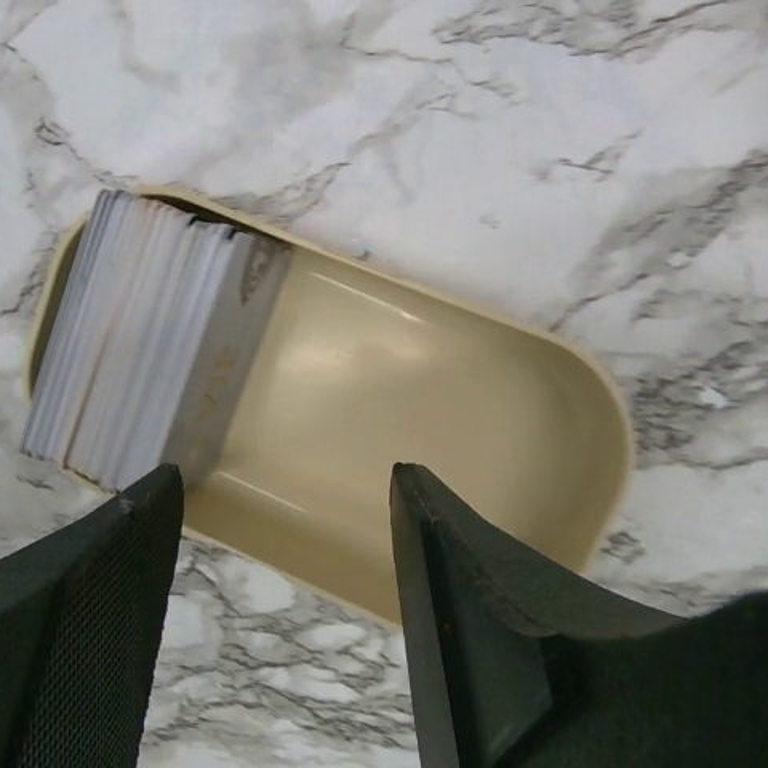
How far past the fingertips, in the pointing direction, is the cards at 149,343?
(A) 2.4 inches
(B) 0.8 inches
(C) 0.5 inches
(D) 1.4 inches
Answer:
A
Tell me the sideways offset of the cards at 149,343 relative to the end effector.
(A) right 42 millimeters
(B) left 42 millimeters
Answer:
B
